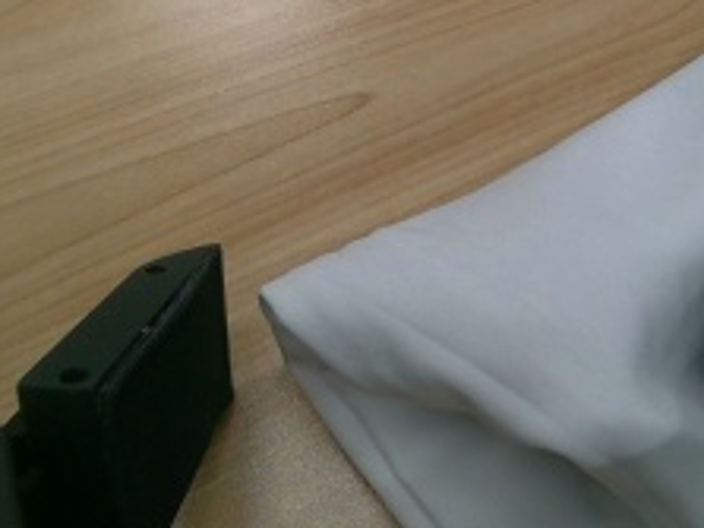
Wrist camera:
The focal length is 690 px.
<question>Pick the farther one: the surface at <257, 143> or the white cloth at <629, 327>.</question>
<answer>The surface at <257, 143>, by depth.</answer>
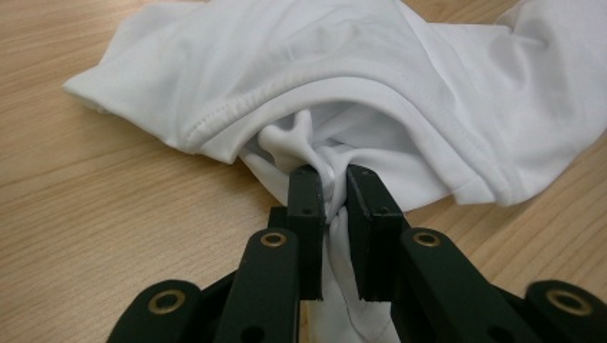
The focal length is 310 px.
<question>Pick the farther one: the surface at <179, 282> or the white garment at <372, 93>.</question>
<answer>The white garment at <372, 93>, by depth.</answer>
